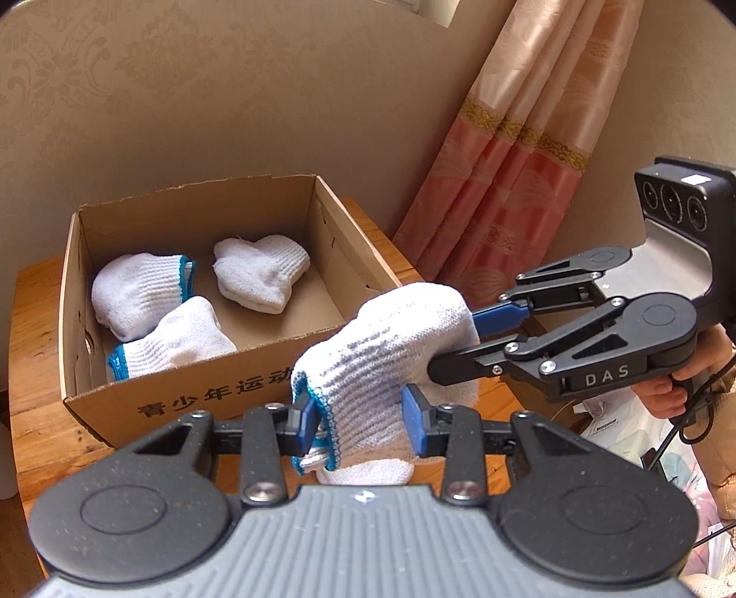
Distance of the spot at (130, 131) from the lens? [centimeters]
39.9 centimeters
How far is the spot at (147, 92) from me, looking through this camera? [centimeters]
36.8 centimeters
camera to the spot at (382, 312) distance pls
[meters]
0.167 meters
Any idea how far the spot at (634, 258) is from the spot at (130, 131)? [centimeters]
64.4 centimeters
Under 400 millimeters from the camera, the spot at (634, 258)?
yes
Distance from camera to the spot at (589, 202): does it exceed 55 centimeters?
yes
